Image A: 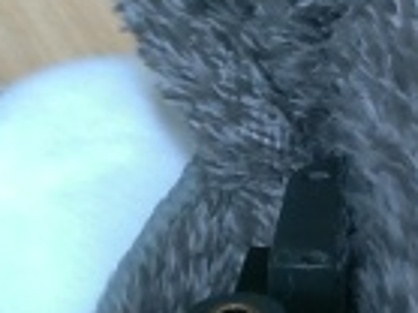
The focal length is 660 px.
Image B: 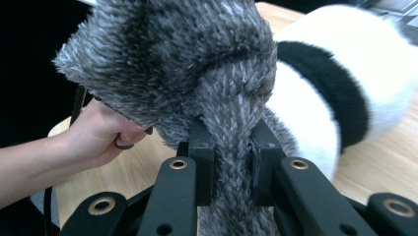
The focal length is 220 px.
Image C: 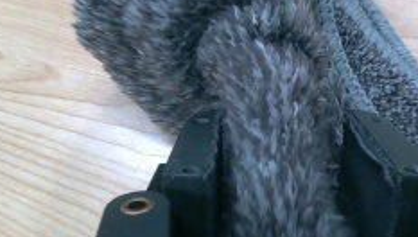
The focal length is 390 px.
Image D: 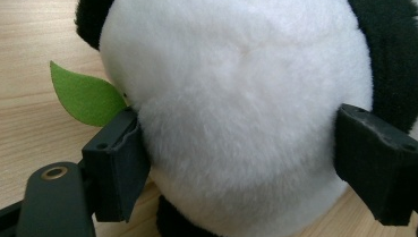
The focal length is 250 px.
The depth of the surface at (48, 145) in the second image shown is 23.7 cm.
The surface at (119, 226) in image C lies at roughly 6.5 cm from the camera.
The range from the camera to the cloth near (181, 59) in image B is 8.0 cm.
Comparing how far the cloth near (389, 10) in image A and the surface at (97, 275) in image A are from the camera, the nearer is the cloth near (389, 10) in image A.
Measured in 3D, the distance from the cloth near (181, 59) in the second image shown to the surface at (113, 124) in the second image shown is 15.0 cm.
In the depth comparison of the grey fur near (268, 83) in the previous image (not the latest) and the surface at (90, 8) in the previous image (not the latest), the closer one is the grey fur near (268, 83) in the previous image (not the latest).
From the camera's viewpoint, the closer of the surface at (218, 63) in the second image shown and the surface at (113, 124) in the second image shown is the surface at (218, 63) in the second image shown.
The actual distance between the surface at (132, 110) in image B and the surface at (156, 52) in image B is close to 3.0 cm.
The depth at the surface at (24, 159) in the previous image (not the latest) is 16.6 cm.
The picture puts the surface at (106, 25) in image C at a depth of 10.5 cm.
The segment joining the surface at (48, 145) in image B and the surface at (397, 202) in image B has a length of 29.1 cm.
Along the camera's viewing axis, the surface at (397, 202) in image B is 5.6 cm out.
